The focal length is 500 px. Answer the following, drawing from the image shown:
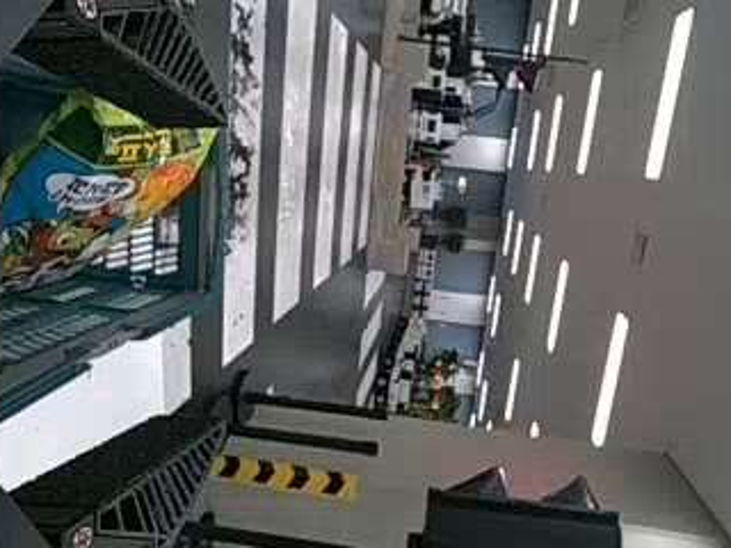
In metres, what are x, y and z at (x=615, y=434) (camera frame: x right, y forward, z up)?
(2.051, 3.876, -1.326)

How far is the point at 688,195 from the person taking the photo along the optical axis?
10.388ft

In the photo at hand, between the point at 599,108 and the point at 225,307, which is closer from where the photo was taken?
the point at 225,307

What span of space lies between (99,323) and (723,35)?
12.802 ft

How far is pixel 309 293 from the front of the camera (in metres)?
4.26

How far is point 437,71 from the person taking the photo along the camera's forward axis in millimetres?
8559

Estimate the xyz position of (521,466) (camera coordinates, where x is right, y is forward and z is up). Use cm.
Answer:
(91.7, 282.4, -113.3)

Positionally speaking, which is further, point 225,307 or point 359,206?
point 359,206

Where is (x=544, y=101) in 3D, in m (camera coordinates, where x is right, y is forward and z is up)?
(3.465, 9.247, 3.343)

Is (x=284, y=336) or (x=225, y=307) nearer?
(x=225, y=307)

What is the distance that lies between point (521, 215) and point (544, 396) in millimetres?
4957

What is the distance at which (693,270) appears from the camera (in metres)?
2.97

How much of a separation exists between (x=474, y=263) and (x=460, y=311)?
1.48 m

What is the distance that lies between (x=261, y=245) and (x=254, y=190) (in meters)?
0.36

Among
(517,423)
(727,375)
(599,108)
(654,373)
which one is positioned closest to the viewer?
(727,375)

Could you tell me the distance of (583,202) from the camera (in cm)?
583.9

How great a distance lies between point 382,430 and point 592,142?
448.6cm

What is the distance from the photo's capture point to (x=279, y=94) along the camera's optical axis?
3003 millimetres

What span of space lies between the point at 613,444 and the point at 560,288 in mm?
2772

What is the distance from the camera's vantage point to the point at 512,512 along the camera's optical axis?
1776 millimetres

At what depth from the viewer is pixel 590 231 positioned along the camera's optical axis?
5.38 metres

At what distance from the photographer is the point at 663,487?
8.689 ft

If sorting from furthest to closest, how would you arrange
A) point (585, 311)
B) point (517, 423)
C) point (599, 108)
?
point (517, 423), point (599, 108), point (585, 311)
